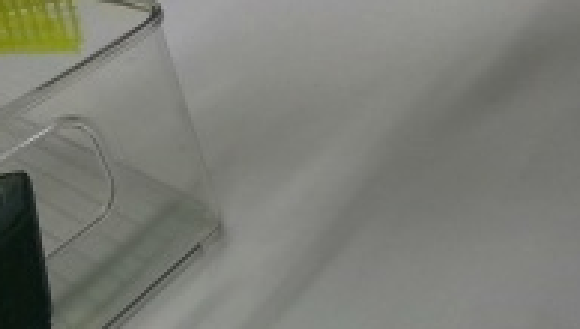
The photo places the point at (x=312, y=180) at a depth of 23 centimeters.
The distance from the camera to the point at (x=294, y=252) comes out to 21 centimeters.
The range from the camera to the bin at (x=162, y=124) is 18 centimeters.
